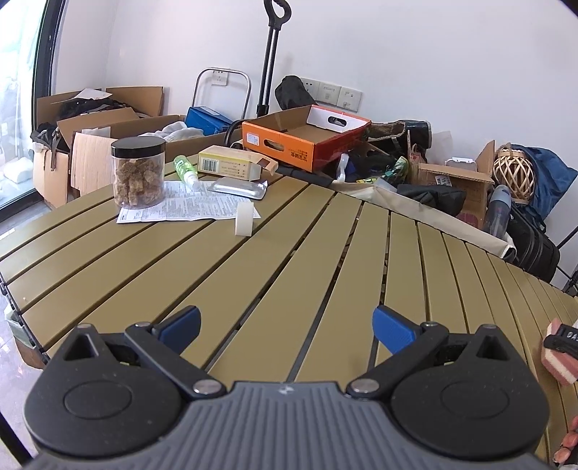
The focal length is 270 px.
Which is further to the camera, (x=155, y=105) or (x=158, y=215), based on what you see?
(x=155, y=105)

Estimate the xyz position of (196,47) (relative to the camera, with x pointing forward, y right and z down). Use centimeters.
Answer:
(102.6, -45.1, -95.4)

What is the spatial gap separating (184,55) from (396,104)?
1.043 metres

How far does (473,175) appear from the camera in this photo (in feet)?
1.777

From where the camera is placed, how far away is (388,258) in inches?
14.70

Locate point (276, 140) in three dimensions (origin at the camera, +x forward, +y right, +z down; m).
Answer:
(0.619, -0.027, -0.242)

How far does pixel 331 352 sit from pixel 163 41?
160.4 centimetres

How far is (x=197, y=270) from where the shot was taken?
275 mm

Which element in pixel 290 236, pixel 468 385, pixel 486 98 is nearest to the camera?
pixel 468 385

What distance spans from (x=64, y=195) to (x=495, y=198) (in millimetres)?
1570

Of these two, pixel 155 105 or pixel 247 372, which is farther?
pixel 155 105

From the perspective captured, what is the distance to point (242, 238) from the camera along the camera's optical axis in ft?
1.131

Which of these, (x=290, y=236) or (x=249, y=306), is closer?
(x=249, y=306)

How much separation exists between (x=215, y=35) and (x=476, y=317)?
4.621 ft

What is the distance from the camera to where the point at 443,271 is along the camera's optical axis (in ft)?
1.210

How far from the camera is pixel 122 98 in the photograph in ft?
4.039

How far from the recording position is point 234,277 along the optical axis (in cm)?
27.8

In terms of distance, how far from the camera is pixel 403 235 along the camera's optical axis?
44.7 cm

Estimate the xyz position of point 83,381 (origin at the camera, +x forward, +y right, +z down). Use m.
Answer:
(0.048, -0.053, 0.037)

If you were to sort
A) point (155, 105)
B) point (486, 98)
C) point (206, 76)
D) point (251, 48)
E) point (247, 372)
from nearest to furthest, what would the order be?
point (247, 372)
point (486, 98)
point (251, 48)
point (206, 76)
point (155, 105)

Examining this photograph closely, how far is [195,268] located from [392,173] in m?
0.549

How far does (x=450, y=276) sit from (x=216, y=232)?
35.3 cm

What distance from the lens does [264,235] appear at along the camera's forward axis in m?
0.361
